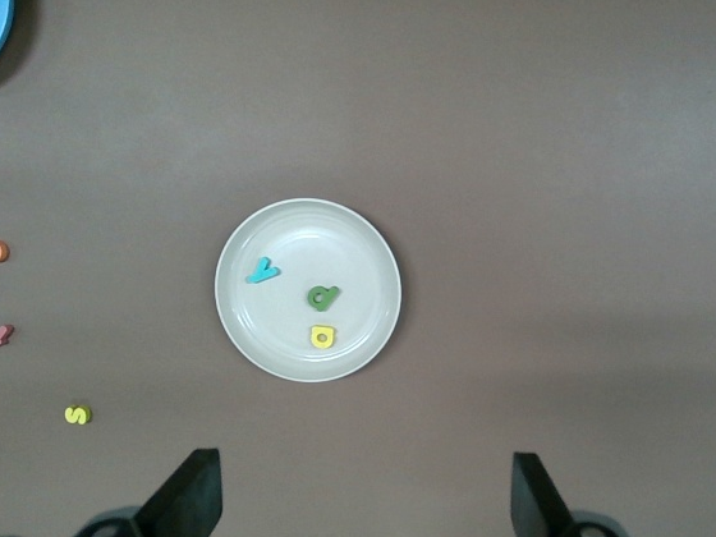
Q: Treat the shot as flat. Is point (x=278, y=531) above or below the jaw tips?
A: Point (x=278, y=531) appears below the jaw tips in the shot.
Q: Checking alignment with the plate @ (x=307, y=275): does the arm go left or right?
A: I'm going with left.
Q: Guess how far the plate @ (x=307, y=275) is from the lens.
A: The plate @ (x=307, y=275) sits about 541mm away.
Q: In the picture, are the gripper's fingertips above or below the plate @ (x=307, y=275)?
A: The gripper's fingertips appear below the plate @ (x=307, y=275) in the picture.
